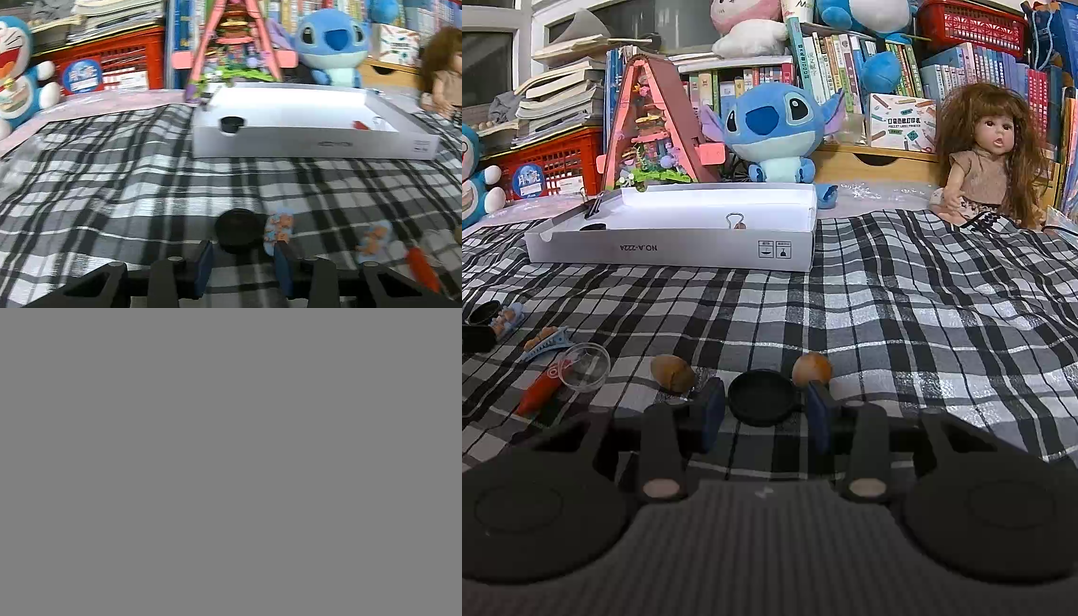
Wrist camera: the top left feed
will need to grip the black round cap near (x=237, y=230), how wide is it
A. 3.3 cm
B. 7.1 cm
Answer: A
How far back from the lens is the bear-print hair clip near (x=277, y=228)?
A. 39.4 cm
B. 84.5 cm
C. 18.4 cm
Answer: C
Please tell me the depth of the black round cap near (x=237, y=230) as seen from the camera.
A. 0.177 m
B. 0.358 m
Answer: A
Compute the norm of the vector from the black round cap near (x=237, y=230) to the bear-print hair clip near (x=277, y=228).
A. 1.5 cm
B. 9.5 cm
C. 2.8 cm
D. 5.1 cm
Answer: C
